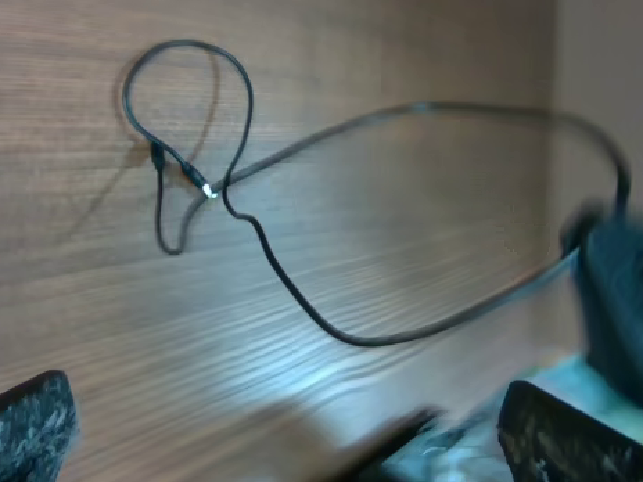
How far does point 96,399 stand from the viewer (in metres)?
0.289

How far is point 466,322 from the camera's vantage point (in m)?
0.635

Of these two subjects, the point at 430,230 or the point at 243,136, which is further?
the point at 430,230

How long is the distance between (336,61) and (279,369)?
0.933 ft

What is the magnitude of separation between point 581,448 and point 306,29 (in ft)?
1.258

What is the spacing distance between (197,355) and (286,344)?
0.293 feet

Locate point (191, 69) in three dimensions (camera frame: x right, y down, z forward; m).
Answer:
(-0.093, -0.123, 0.315)

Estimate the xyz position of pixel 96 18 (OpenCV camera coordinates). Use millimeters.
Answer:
(-139, -138, 268)

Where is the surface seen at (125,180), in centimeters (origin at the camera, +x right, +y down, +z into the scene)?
(-13.0, -4.0, 29.0)

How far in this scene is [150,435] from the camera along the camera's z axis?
1.046ft

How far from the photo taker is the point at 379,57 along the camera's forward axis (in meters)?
0.454

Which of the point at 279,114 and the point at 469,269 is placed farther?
the point at 469,269

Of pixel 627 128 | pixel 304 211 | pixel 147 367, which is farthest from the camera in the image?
pixel 627 128

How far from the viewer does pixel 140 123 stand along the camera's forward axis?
0.293 metres

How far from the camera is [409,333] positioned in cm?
53.9

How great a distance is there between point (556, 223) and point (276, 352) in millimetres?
624

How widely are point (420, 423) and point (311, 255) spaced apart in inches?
11.90

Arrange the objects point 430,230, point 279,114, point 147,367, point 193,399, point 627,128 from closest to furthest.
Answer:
point 147,367 < point 193,399 < point 279,114 < point 430,230 < point 627,128

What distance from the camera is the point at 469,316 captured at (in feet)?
2.089

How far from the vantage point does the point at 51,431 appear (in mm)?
84

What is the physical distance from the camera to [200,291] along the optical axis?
337 mm

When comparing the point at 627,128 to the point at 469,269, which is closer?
the point at 469,269

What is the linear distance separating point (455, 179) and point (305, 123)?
25.8cm
